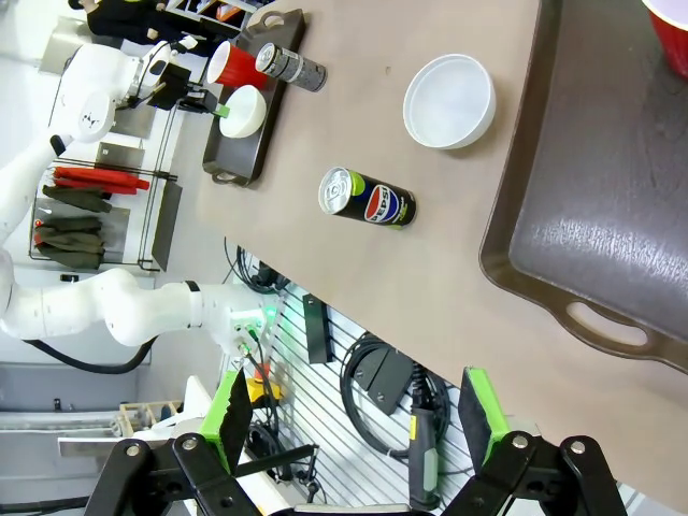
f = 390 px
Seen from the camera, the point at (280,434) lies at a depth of 0.897 meters.
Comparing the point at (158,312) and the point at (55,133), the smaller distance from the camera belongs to the point at (55,133).
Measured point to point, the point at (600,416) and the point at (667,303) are 0.121 meters apart.
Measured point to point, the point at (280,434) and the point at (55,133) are 0.832 meters apart.
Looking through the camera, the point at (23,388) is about 3.194 meters away.
